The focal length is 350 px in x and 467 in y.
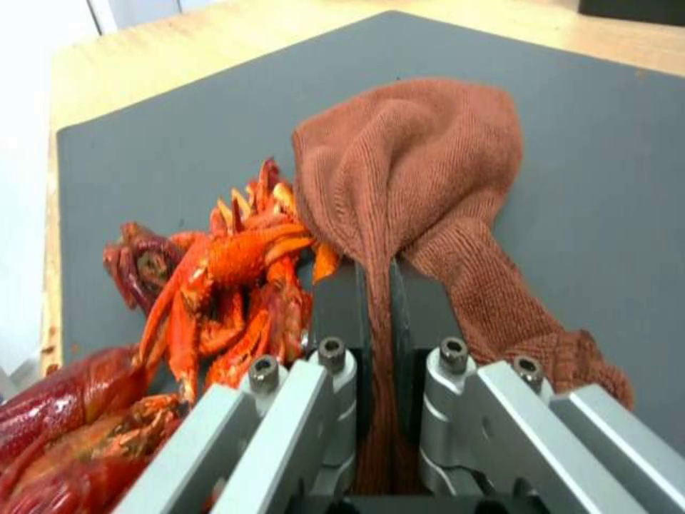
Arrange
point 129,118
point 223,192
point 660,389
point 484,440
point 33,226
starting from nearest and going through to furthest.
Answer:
point 484,440
point 660,389
point 223,192
point 129,118
point 33,226

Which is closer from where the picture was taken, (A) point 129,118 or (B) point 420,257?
(B) point 420,257

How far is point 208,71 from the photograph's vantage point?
380 millimetres

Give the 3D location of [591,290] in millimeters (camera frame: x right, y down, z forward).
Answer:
(103, 10, 144)

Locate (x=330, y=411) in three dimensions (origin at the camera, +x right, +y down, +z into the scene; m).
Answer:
(-0.003, 0.026, 0.079)

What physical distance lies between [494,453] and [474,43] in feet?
1.157

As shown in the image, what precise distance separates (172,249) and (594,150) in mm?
241

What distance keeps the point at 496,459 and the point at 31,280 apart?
91.1cm

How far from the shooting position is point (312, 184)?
14.8 centimetres

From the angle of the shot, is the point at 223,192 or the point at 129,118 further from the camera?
the point at 129,118

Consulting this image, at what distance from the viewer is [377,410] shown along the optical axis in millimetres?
103

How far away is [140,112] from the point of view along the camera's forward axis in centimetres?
32.3

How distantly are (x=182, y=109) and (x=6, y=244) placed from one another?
60.9 centimetres

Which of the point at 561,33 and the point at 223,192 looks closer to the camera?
the point at 223,192

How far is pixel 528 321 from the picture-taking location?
4.97 inches

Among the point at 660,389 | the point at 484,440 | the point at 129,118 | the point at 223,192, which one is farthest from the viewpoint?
the point at 129,118

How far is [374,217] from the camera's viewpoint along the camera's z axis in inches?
5.10

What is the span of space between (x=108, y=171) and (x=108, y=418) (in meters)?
0.190

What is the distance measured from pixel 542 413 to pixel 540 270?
0.103 m

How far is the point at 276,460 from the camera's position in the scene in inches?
2.35

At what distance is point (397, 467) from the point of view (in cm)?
10.2

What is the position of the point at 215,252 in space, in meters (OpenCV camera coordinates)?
(-0.054, -0.002, 0.144)

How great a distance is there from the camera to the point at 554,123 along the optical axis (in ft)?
0.770
